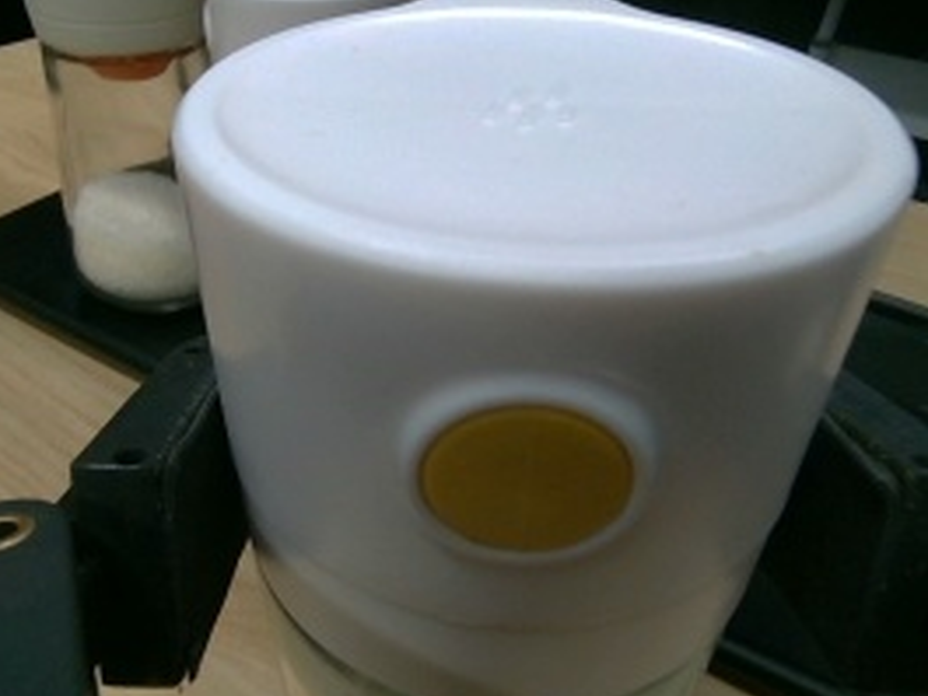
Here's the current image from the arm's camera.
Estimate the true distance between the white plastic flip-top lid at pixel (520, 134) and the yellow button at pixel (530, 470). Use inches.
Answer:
~0.9 inches.
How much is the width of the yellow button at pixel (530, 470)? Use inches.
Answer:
~0.5 inches.
